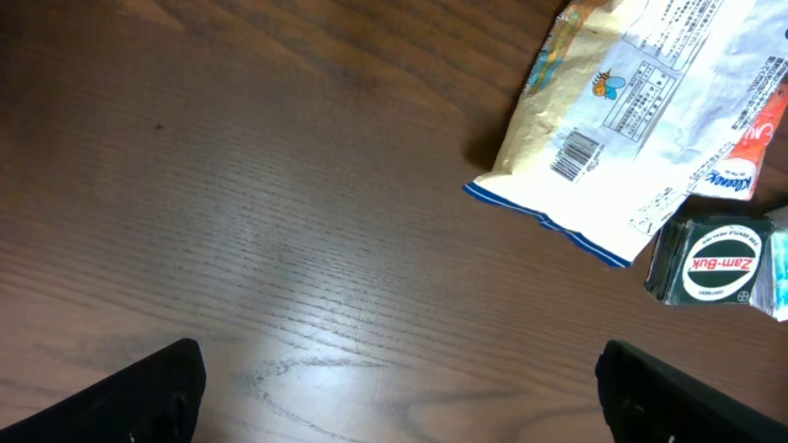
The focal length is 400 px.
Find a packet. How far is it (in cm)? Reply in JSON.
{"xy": [658, 73], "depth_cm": 20.5}
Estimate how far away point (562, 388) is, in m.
0.314
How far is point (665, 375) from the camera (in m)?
0.073
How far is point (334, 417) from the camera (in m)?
0.302
